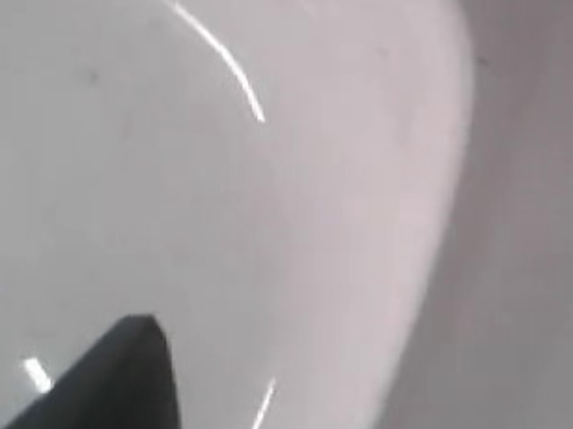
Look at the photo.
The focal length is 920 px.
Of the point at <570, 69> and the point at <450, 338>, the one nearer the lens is the point at <570, 69>.
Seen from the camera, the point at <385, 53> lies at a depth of 18 centimeters.
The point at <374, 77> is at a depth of 19 centimeters.
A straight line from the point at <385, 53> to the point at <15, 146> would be 8 centimeters long.
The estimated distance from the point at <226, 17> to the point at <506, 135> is 6 centimeters.
